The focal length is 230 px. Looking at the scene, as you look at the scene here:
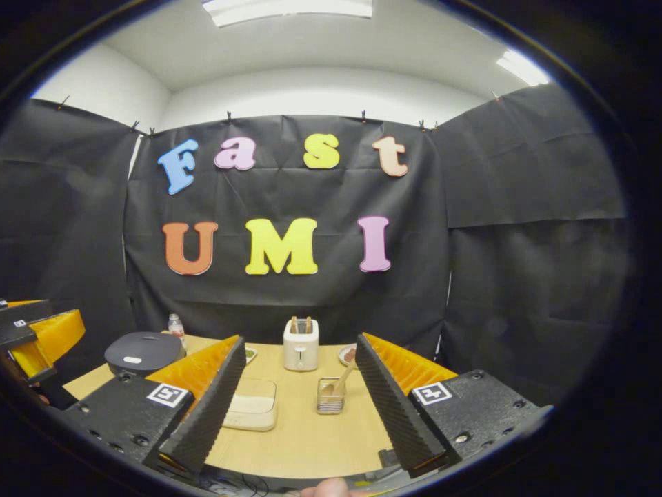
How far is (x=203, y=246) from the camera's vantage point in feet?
3.27

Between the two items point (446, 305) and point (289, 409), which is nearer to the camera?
point (289, 409)

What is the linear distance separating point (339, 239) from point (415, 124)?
123.5 centimetres

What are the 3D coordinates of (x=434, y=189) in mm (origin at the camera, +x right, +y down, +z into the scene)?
(652, -410, 1234)

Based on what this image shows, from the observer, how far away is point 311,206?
114.5 cm

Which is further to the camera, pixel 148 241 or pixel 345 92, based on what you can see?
pixel 345 92

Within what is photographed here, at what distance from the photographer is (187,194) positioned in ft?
3.26

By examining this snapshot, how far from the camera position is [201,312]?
96.3 centimetres

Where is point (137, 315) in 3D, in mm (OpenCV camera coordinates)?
(-1100, 443, 862)

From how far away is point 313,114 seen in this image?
122.2 centimetres

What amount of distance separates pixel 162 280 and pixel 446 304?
5.282ft

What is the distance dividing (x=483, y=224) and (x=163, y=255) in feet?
5.57

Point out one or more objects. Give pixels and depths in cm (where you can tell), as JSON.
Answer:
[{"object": "white toaster", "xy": [301, 345], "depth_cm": 69.6}, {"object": "wire chopstick holder", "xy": [329, 399]}]

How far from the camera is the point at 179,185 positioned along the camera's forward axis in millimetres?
971

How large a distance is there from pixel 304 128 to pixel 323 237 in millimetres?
794

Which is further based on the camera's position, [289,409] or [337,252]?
[337,252]

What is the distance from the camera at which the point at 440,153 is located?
1243 mm

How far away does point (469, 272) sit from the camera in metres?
1.02
